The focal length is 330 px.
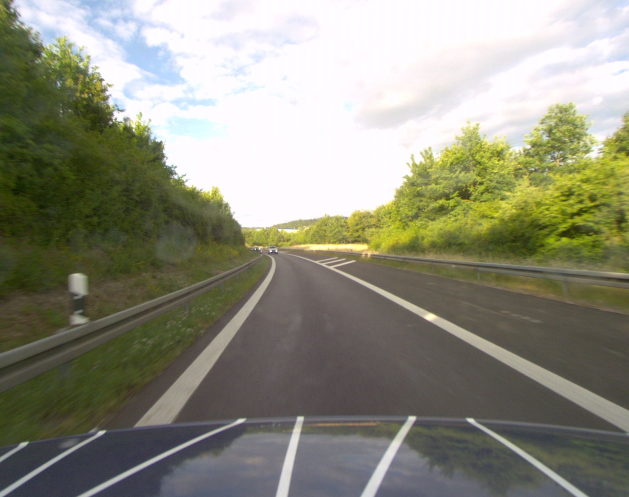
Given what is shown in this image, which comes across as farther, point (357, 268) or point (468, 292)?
point (357, 268)

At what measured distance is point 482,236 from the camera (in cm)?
1972

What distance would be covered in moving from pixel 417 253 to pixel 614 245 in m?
14.5

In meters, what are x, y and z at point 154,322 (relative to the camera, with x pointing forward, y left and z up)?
(5.31, 2.65, -1.21)

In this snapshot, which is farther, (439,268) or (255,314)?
(439,268)

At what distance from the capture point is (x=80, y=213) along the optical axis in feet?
32.6

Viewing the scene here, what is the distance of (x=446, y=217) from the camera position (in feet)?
94.7

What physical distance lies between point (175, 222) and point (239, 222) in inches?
1336

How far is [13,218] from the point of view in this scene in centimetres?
759

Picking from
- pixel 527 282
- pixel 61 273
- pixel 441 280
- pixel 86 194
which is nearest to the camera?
pixel 61 273

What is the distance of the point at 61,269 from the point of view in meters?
8.04

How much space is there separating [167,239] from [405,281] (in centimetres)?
1332

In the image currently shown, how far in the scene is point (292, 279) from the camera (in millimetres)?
16936

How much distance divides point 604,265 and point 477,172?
55.5 feet

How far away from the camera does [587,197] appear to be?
12.8 m

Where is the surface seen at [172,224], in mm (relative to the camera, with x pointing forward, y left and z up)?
(19138, 8433, 1393)

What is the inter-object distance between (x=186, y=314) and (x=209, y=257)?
14.9 m

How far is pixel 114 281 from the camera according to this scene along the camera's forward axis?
376 inches

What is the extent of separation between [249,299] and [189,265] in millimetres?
7773

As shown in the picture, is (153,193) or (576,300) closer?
(576,300)

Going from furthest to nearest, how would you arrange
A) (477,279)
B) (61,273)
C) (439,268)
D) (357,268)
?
(357,268) > (439,268) > (477,279) > (61,273)

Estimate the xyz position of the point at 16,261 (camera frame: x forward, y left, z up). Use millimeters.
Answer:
(6619, 6217, -280)

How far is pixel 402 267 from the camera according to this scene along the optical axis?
20.6m
